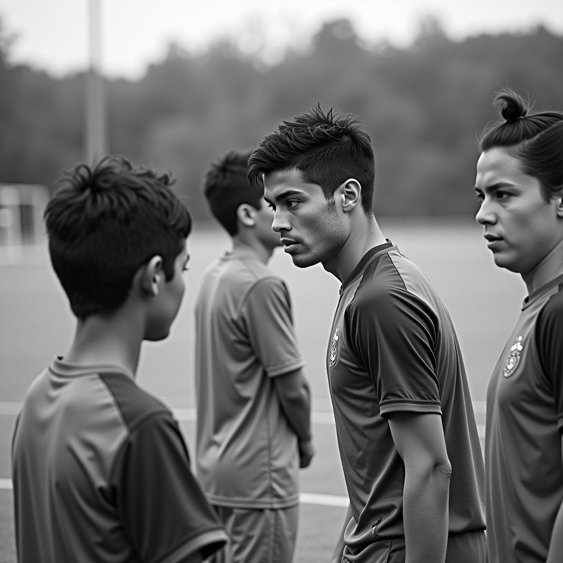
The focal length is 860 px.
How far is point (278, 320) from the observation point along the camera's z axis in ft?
12.9

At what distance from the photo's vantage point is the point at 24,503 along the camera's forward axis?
6.52 ft

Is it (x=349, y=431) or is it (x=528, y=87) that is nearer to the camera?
(x=349, y=431)

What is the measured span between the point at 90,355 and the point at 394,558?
3.39ft

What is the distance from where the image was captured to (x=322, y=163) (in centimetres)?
275

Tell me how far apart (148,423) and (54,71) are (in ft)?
224

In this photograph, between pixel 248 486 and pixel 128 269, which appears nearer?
pixel 128 269

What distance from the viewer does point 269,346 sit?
3.89m

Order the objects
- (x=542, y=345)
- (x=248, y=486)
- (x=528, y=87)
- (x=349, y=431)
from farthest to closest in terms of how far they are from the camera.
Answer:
(x=528, y=87) → (x=248, y=486) → (x=349, y=431) → (x=542, y=345)

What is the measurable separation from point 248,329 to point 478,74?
7672 cm

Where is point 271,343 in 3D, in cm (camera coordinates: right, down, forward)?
(-5, 28, 389)

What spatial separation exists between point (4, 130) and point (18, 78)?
4.14 m

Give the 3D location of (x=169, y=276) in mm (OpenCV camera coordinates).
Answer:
(-272, -11, 2092)

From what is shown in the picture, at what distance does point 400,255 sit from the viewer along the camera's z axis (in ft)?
8.43

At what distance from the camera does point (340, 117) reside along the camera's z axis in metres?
2.92

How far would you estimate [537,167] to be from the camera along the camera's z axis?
2.36m

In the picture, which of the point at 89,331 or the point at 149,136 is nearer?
the point at 89,331

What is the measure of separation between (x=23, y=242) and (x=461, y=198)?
38.6 meters

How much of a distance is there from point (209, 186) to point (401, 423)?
2.44 metres

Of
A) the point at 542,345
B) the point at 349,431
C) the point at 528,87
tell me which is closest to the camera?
the point at 542,345

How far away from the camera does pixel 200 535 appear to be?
6.02 ft

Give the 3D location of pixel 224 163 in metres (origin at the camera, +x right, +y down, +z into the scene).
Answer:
(-0.29, -0.61, 4.47)

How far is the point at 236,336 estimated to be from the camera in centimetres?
399
